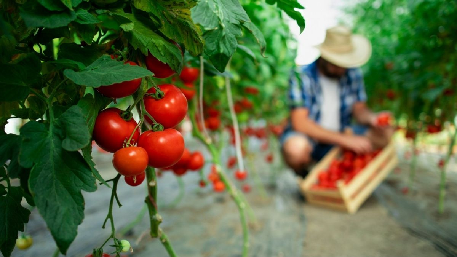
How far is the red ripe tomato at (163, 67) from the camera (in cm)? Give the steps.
Opposite edges: (146, 67), (182, 51)
Real span ~ 6.4 cm
Span in the image = sqrt((182 - 146)**2 + (67 - 51)**2) = 39 px
Focal length ~ 280 px
Depth = focal length * real span / span in the image = 280 * 6.4 / 39 = 45.9 cm
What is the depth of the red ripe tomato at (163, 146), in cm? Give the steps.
Opposite edges: (137, 146), (184, 146)
Real span ~ 7.2 cm
Span in the image = 184 - 137 = 47 px
Depth = focal length * real span / span in the image = 280 * 7.2 / 47 = 42.9 cm
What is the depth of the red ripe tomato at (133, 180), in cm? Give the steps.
Opposite edges: (124, 181), (145, 175)
Real span ~ 3.7 cm
Span in the image = sqrt((145 - 124)**2 + (181 - 175)**2) = 22 px
Depth = focal length * real span / span in the image = 280 * 3.7 / 22 = 47.1 cm
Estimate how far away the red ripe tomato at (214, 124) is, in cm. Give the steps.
Opposite edges: (205, 123), (220, 123)
Real span ~ 8.4 cm
Span in the image = 220 - 205 = 15 px
Depth = focal length * real span / span in the image = 280 * 8.4 / 15 = 156.8 cm
